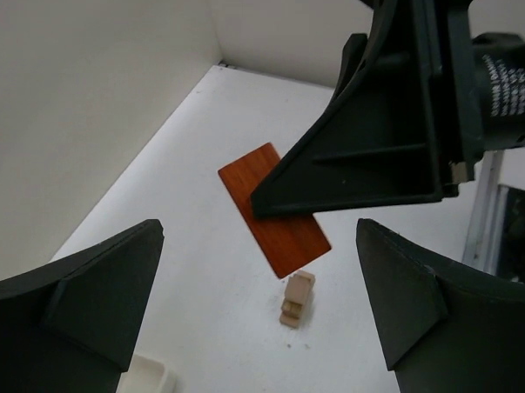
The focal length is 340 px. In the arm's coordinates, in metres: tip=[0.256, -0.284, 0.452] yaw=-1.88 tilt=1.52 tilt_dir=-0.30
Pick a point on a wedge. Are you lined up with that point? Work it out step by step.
Wedge: at (292, 243)
Going straight down, the gripper lands at: (261, 241)
Gap right in the picture ≈ 0.014 m
Gap up in the picture ≈ -0.001 m
Picture right, in the arm's axes = (cos(yaw), sin(yaw)) = (cos(-1.88), sin(-1.88)) = (-0.304, -0.953)
Picture up, in the arm's axes = (-sin(yaw), cos(yaw)) = (0.953, -0.304)
Move = gap right × picture right + gap up × picture up = 0.014 × (-0.304, -0.953) + (-0.001) × (0.953, -0.304) = (-0.005, -0.013) m
Target = tip + move = (0.256, -0.284) + (-0.005, -0.013) = (0.251, -0.297) m
Distance to move = √((-0.005)² + (-0.013)²) = 0.014 m
Lined up (within 0.02 m)? 0.014 < 0.02, so yes
